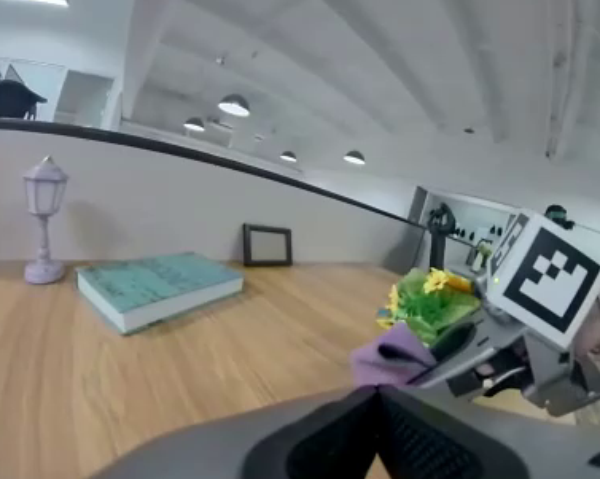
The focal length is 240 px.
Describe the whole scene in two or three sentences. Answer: A wooden tabletop with a light partition behind it holds a pale lamp-post ornament, a teal book and a small dark frame. On the right, yellow flowers with green and purple wrapping lie beside a grey mechanism carrying a white cube with a black-and-white marker. Dark gripper fingers are at the bottom, and dome-shaped lamps hang from a white ceiling in the background.
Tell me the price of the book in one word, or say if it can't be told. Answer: Unknown
From where this photo was taken, how far away is the spot at column 440, row 69 in meters? Use a full sentence. Answer: From the look of it, the spot at column 440, row 69 is 3.01m from the camera.
quick check: the spot at column 352, row 188 or the point located at column 387, row 358 closer to cam? Use a full sentence. Answer: Comparing the spot at column 352, row 188 with the point located at column 387, row 358, the nearer to the camera is the point located at column 387, row 358.
I'm trying to figure out if the spot at column 214, row 411 or the spot at column 500, row 99 is closer to the camera. Which? Use a full sentence. Answer: In this photo, of the spot at column 214, row 411 and the spot at column 500, row 99, the one closer to the camera is the spot at column 214, row 411.
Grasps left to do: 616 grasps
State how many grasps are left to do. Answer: There are 616 grasps left to do.
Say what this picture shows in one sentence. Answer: A wooden table holds a teal book, a small lantern-style lamp, a dark frame and a bouquet of yellow flowers, with robot gripper parts in the foreground.
Length of the straight line joining the spot at column 500, row 99 and the point located at column 387, row 358 in meters? Use a full sentence. Answer: A string stretched from the spot at column 500, row 99 to the point located at column 387, row 358 would measure 4.77m.
